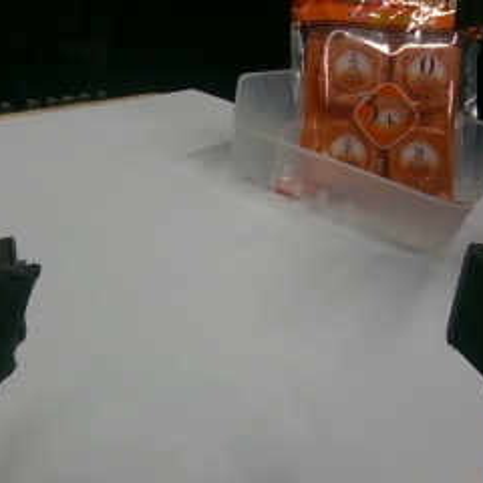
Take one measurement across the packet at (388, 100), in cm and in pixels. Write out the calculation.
Actual size: about 15.3 cm
Edge pixels: (296, 100), (473, 100)
Size in the image = 473 - 296 = 177 px
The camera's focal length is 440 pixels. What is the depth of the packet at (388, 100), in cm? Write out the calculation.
Distance from the camera = focal length * actual size / size in the image = 440 * 15.3 / 177 = 38.0 cm
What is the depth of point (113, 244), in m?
0.311
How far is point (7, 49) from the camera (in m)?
2.226
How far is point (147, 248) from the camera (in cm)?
31.3
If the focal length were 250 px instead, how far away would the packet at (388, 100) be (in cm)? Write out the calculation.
Distance from the camera = focal length * actual size / size in the image = 250 * 15.3 / 177 = 21.6 cm
